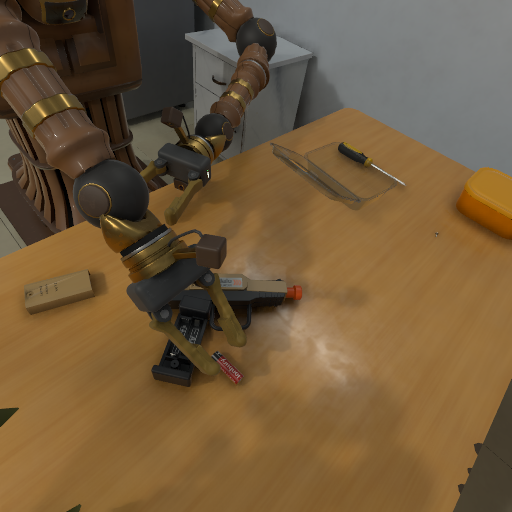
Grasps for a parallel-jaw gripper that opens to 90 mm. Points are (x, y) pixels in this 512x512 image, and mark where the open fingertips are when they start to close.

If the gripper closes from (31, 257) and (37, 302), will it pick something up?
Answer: No

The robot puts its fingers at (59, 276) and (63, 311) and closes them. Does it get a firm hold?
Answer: Yes

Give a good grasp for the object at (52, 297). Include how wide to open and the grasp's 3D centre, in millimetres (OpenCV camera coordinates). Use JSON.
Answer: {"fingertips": [[51, 316], [72, 271]], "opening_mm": 76, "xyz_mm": [-276, 53, 462]}

